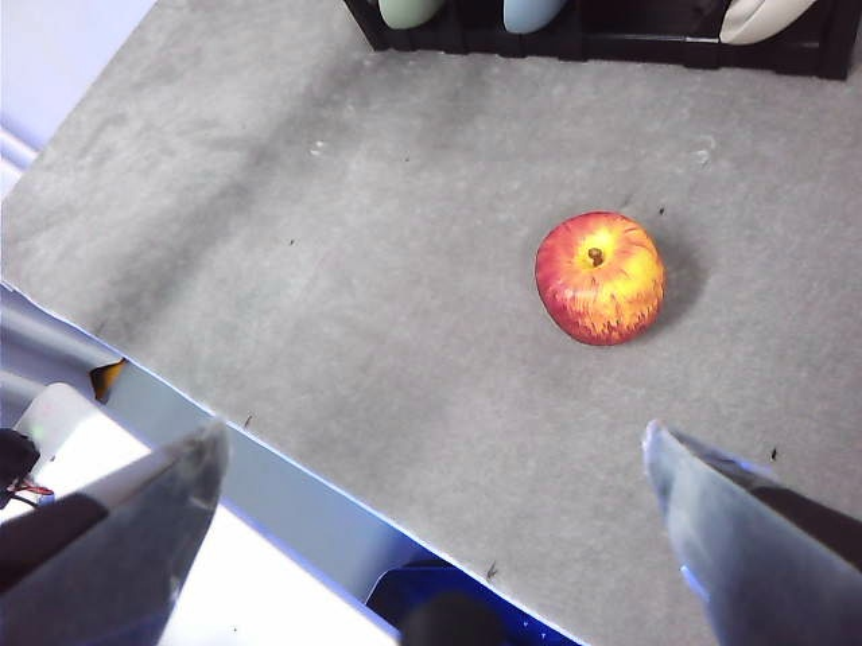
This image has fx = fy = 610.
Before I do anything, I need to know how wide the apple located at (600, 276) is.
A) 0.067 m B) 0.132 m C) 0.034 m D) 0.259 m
A) 0.067 m

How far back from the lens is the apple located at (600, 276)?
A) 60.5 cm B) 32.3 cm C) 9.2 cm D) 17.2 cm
B) 32.3 cm

